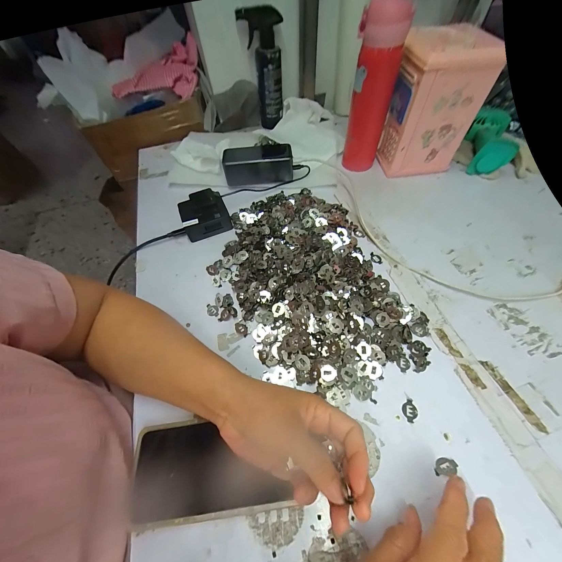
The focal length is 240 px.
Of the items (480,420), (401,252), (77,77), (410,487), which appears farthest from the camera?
(77,77)

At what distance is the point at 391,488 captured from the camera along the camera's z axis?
22.7 centimetres

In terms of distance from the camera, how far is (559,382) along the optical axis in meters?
0.27

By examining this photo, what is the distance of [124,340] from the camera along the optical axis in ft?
0.82

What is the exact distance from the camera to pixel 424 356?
29.3cm

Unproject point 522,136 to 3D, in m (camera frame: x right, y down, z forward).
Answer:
(0.532, -0.319, 0.524)

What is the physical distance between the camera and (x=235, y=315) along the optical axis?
331 millimetres

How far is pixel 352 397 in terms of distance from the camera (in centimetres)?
27.3

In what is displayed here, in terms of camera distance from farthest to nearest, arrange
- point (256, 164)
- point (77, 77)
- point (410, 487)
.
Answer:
point (77, 77)
point (256, 164)
point (410, 487)

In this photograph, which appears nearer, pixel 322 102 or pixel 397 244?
pixel 397 244

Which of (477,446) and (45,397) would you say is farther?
(477,446)

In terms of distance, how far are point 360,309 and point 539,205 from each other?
0.40 m

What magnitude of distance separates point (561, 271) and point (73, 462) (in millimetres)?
607

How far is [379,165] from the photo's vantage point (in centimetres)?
50.6

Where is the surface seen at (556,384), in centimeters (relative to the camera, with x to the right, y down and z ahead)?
(31.4, 11.8, 27.1)

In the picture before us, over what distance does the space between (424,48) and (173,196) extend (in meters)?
0.52

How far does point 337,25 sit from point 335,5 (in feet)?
0.10

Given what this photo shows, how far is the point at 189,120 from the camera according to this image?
59.4 cm

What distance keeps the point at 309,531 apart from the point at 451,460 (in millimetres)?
154

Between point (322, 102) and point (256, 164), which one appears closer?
point (256, 164)

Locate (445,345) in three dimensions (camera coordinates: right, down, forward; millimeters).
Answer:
(207, 81, 301)

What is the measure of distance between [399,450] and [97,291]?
0.38 meters

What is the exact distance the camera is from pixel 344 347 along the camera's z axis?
29.2 centimetres
